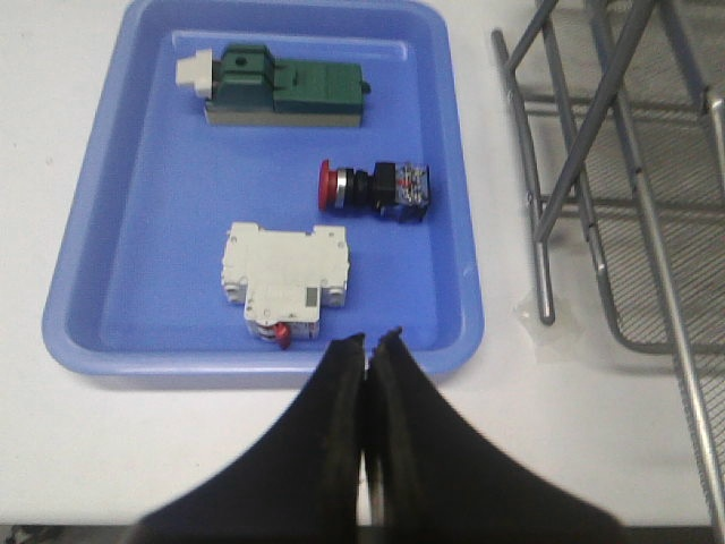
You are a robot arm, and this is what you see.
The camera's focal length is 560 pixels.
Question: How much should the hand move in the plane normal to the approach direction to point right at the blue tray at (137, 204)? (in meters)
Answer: The gripper should go 0.149 m left and 0.033 m down.

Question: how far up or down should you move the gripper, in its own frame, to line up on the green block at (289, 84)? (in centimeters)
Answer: You'd move 4.1 cm up.

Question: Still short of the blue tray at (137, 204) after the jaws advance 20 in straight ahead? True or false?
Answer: false

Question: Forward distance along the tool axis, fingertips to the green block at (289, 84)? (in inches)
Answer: About 13.0 in.

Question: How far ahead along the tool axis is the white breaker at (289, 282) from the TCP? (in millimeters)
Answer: I'd say 209 mm.

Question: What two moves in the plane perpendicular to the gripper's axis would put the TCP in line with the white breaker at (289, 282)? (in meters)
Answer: You'd move 0.041 m left and 0.064 m down.

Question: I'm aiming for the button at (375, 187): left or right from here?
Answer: Hmm, right.

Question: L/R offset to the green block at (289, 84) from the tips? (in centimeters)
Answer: 4.9 cm left, more or less.

